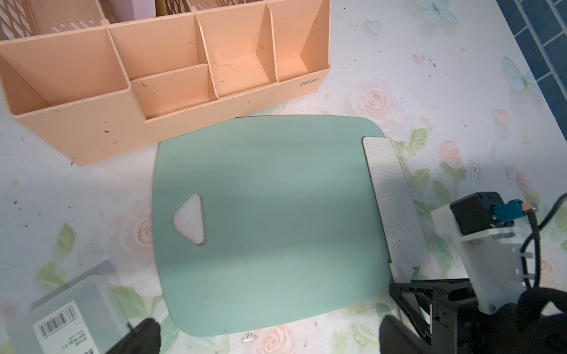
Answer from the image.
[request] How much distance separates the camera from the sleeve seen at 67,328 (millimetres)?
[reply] Around 182 mm.
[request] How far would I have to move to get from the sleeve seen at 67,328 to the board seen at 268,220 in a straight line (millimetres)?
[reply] Around 207 mm.
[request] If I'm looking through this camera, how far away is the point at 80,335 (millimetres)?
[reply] Around 183 mm.
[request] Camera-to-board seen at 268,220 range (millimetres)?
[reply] Around 280 mm.
